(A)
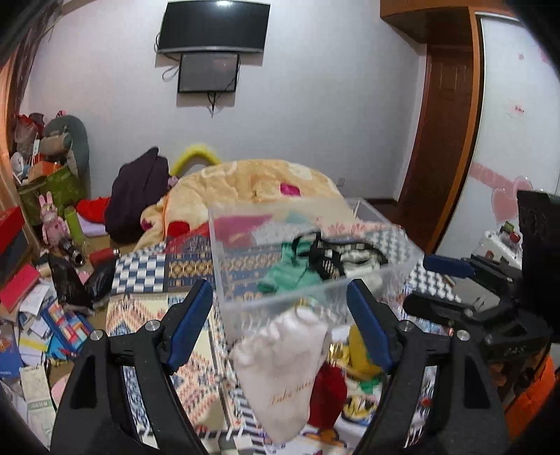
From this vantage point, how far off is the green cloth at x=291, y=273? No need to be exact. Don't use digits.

two hundred fifty-four millimetres

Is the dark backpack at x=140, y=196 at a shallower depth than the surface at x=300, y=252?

nope

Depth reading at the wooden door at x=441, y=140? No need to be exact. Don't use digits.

one thousand five hundred forty-five millimetres

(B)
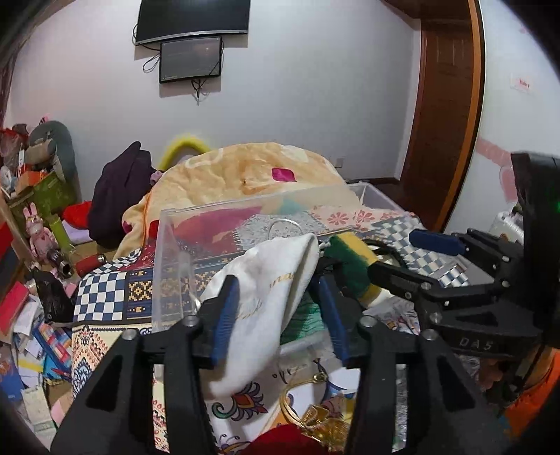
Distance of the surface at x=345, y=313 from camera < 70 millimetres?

nope

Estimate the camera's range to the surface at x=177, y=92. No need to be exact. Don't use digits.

one thousand eighty-two millimetres

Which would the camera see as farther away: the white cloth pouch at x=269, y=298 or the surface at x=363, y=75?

the surface at x=363, y=75

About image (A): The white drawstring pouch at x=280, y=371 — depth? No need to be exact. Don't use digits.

one hundred forty-nine millimetres

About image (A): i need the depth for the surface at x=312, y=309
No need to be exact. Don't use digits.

one hundred eighty millimetres

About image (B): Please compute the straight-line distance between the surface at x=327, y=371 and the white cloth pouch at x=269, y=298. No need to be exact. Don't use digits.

one hundred seven millimetres

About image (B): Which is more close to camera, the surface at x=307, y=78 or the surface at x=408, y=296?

the surface at x=408, y=296

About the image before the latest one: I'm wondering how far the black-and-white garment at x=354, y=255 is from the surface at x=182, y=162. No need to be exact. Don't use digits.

one thousand four hundred fifty-eight millimetres

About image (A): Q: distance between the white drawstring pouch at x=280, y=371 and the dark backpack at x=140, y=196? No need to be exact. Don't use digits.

seven hundred sixty-three millimetres

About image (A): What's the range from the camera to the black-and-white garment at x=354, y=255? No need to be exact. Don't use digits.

three hundred five millimetres

